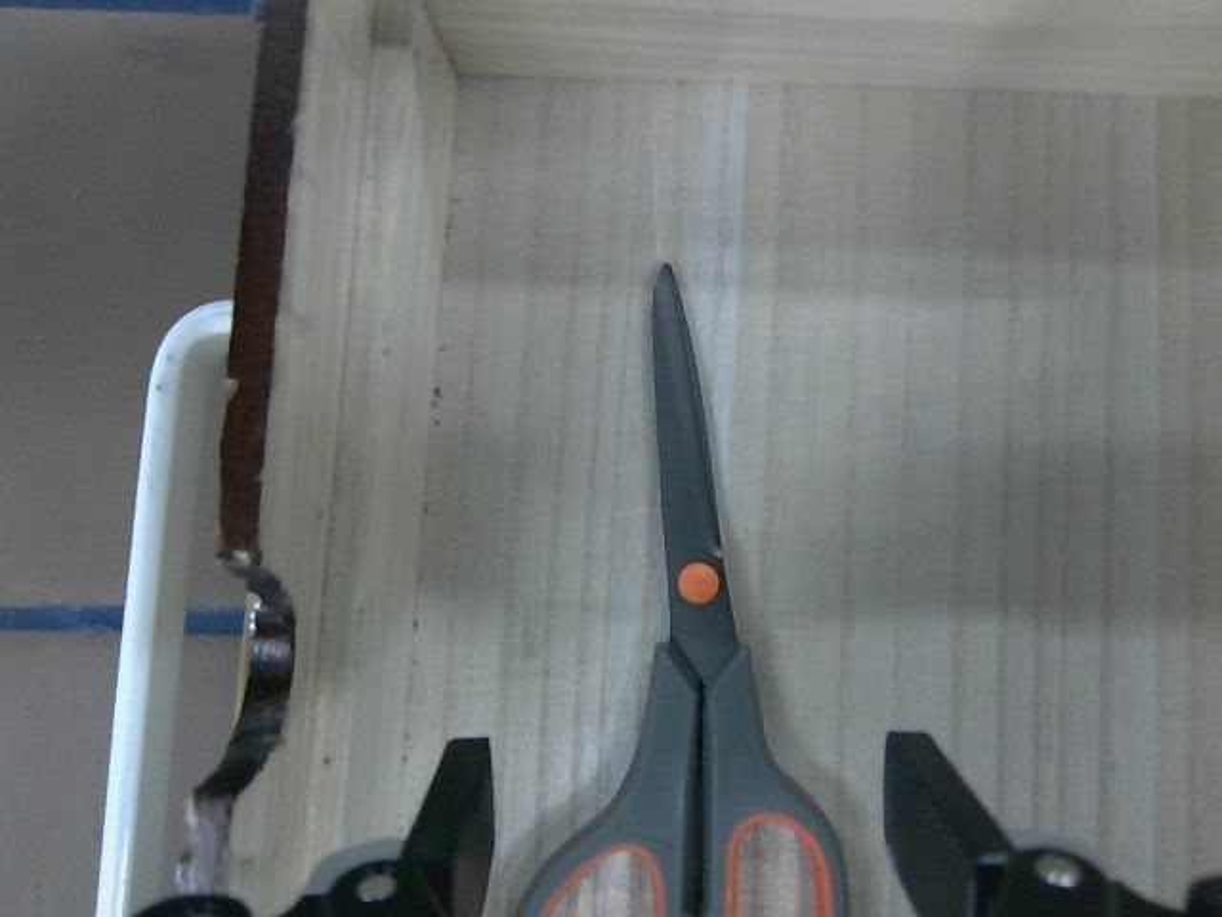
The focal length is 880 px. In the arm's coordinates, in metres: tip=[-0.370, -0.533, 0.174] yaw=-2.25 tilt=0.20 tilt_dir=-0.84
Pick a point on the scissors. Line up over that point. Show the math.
Scissors: at (707, 782)
Going straight down, the gripper lands at: (664, 727)
Offset right in the image ≈ 0.009 m
Offset up in the image ≈ -0.012 m
Image right, in the arm's axes = (cos(yaw), sin(yaw)) = (cos(-2.25), sin(-2.25)) = (-0.628, -0.778)
Image up, in the arm's axes = (-sin(yaw), cos(yaw)) = (0.778, -0.628)
Move = offset right × image right + offset up × image up = 0.009 × (-0.628, -0.778) + (-0.012) × (0.778, -0.628) = (-0.015, 0.001) m
New position = tip + move = (-0.370, -0.533) + (-0.015, 0.001) = (-0.385, -0.532) m
Distance to move = √((-0.015)² + 0.001²) = 0.015 m
Lined up before the move (within 0.02 m)? 0.015 < 0.02, so yes
